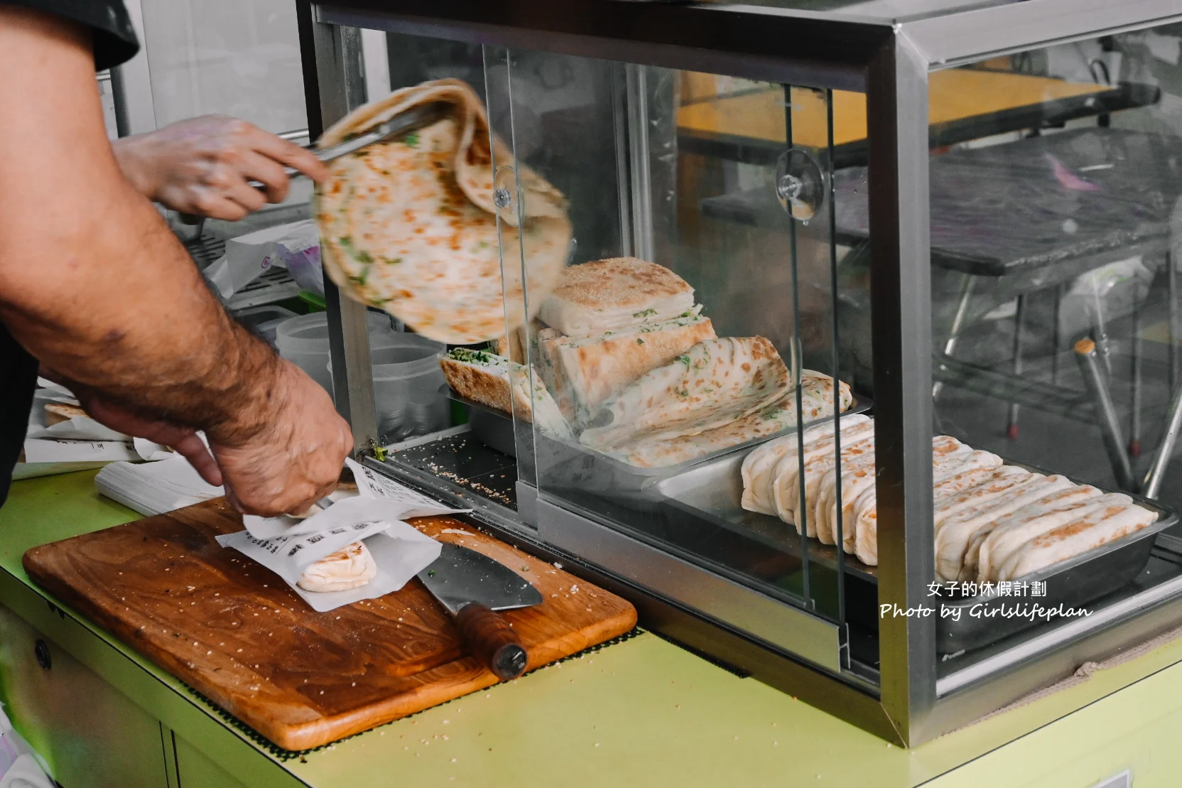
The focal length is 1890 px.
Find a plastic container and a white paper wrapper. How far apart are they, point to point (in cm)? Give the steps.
Plastic container: pixel (408, 386), depth ≈ 175.8 cm
White paper wrapper: pixel (336, 535), depth ≈ 148.3 cm
Gap across the image ≈ 12.1 cm
Depth gap = 175.8 - 148.3 = 27.5 cm
Total distance = sqrt(gap across the image^2 + depth gap^2) = sqrt(12.1^2 + 27.5^2) = 30.0 cm
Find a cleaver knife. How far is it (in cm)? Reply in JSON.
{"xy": [481, 605], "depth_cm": 139.4}
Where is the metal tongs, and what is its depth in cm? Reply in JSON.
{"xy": [357, 144], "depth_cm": 146.7}
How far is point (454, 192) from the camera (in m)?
1.530
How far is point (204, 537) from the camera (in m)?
1.579
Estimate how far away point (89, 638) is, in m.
1.490
